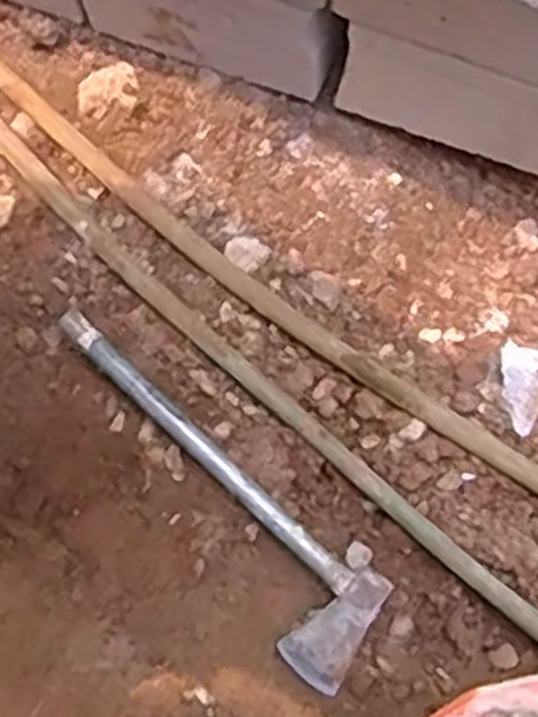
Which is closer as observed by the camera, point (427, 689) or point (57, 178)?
point (427, 689)

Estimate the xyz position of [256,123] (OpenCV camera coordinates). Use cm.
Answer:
(-1.0, -18.8, 75.3)

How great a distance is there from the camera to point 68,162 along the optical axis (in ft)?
2.477

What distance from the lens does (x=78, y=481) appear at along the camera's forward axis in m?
0.725

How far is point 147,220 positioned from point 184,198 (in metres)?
0.035

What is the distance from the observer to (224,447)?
0.720 metres

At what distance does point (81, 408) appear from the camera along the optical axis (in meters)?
0.735

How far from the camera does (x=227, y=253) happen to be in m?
0.729

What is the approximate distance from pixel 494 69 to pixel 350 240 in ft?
0.561

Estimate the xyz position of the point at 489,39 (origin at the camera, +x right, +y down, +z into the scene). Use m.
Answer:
(0.145, -0.210, 0.616)

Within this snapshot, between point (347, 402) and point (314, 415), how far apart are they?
0.090ft

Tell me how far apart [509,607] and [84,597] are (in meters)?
0.326

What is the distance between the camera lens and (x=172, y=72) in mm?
758

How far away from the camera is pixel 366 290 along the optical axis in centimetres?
73.1

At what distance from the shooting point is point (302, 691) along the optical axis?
68.7cm

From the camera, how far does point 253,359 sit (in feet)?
2.371

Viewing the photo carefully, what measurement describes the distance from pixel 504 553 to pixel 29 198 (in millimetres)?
469

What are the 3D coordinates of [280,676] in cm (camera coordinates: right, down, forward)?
(0.8, 24.2, 69.0)

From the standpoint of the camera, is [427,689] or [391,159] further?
[391,159]

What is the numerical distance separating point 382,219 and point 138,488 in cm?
28.8
